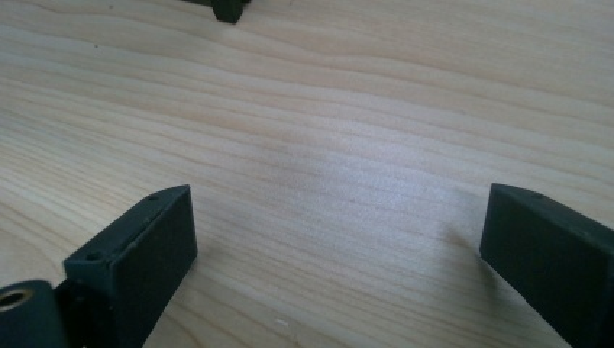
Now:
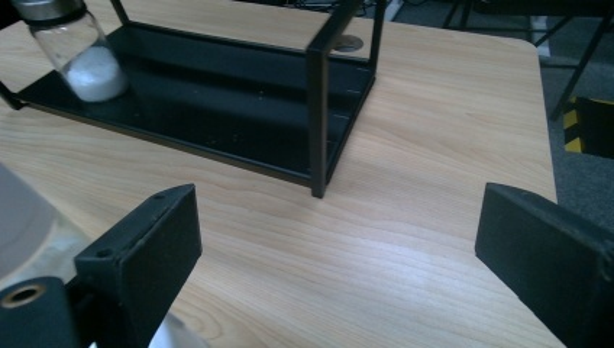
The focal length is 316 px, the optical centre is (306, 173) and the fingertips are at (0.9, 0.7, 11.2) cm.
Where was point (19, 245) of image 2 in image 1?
out of view
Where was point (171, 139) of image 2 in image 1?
out of view
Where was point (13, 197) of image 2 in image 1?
out of view
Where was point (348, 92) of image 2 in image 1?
out of view
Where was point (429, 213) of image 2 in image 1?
[433, 43]
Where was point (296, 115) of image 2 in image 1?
out of view
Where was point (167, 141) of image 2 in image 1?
out of view
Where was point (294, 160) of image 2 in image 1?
out of view
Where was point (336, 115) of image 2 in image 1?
out of view
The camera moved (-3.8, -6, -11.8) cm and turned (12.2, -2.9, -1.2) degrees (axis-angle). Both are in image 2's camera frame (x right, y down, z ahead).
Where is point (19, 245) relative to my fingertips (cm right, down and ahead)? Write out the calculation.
Match in image 1: out of view, so can't triangulate
Estimated depth ~ 15.5 cm
Right of the camera = (x - centre x) * depth / focal length = (19 - 306) * 15.5 / 316 = -14.1 cm
Down from the camera = (y - centre y) * depth / focal length = (245 - 173) * 15.5 / 316 = 3.5 cm
From the fingertips = (right, down, depth) - fingertips = (-14.1, 3.5, 15.5) - (0.9, 0.7, 11.2) = (-15.0, 2.8, 4.3) cm
Between the fingers? no
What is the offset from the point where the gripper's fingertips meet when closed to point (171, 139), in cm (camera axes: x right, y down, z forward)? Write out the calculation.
Match in image 1: out of view, so can't triangulate
Estimated depth ~ 31.4 cm
Right of the camera = (x - centre x) * depth / focal length = (171 - 306) * 31.4 / 316 = -13.4 cm
Down from the camera = (y - centre y) * depth / focal length = (139 - 173) * 31.4 / 316 = -3.4 cm
From the fingertips = (right, down, depth) - fingertips = (-13.4, -3.4, 31.4) - (0.9, 0.7, 11.2) = (-14.3, -4.1, 20.2) cm
Between the fingers? no
